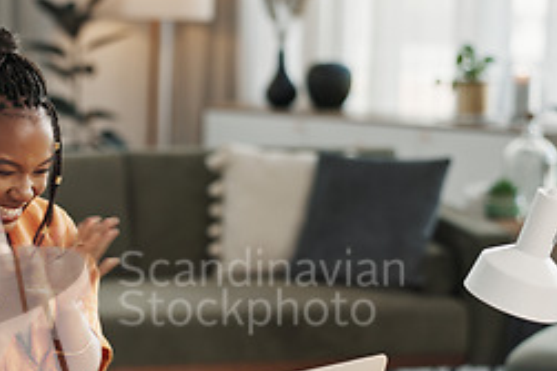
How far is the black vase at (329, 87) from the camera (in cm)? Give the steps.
Edges: (328, 62), (328, 111)
Actual size ≈ 19.0 cm
Apparent size = 111 - 62 = 49 px
Focal length ≈ 1440 px
Distance = focal length * actual size / apparent size = 1440 * 19.0 / 49 = 558.4 cm
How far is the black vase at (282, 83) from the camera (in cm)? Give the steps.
Edges: (284, 51), (267, 105)
Actual size ≈ 22.3 cm
Apparent size = sqrt((284 - 267)^2 + (105 - 51)^2) = 57 px
Distance = focal length * actual size / apparent size = 1440 * 22.3 / 57 = 563.4 cm
